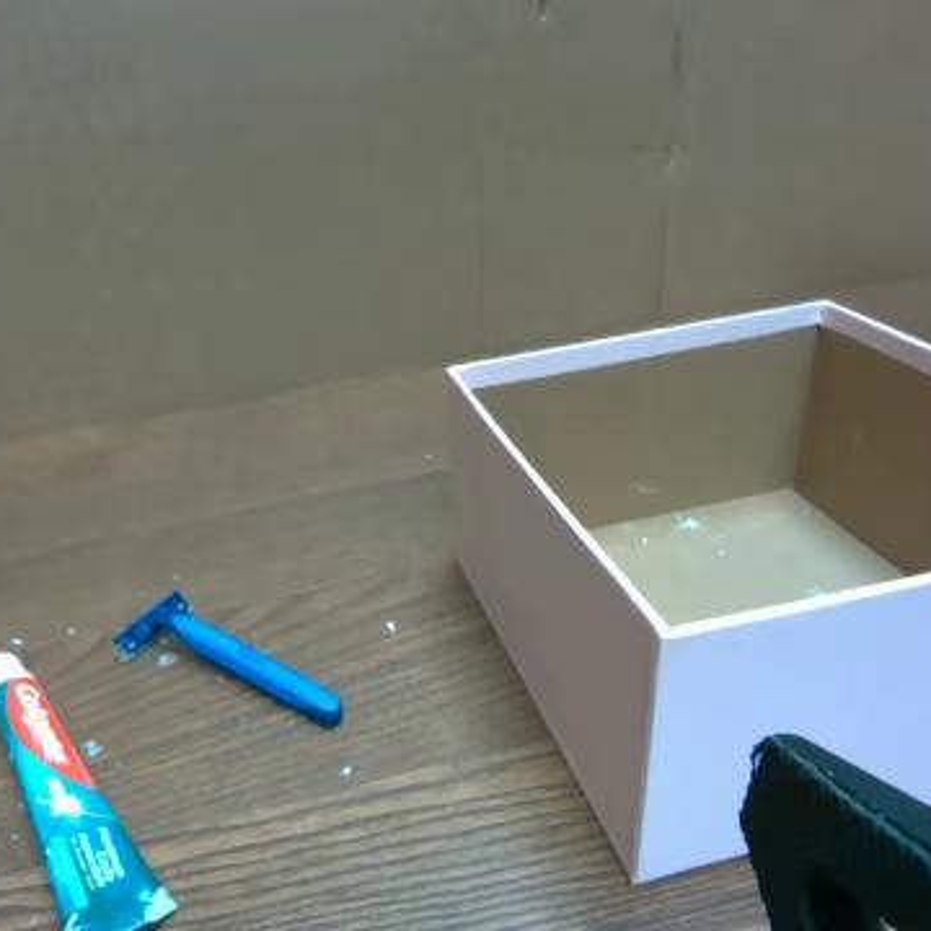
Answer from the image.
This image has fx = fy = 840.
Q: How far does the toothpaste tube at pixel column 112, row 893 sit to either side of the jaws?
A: left by 7.3 centimetres
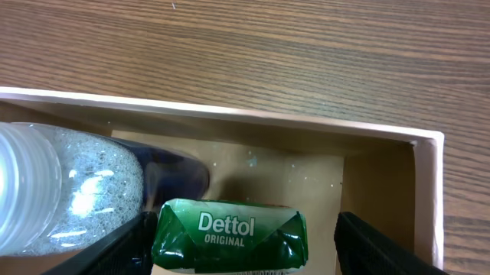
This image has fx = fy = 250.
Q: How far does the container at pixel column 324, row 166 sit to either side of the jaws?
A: right by 5.8 centimetres
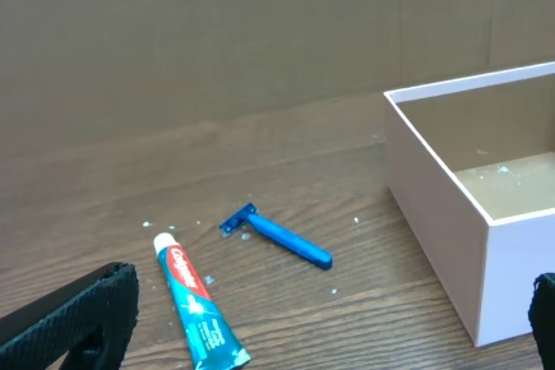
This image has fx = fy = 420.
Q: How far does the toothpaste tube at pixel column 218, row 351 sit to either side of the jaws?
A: left by 7.3 centimetres
